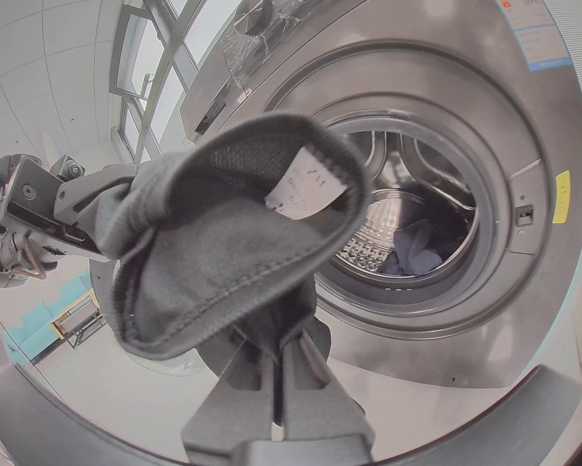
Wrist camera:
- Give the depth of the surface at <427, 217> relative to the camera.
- 44.7 cm
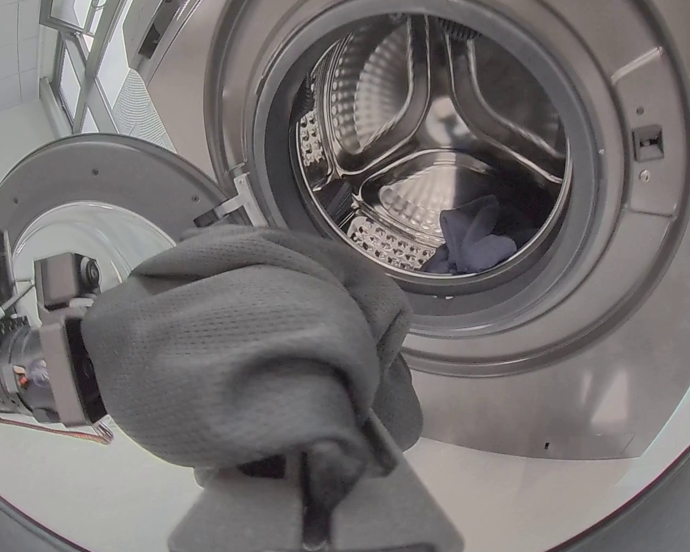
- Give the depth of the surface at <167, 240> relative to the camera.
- 28.5 cm
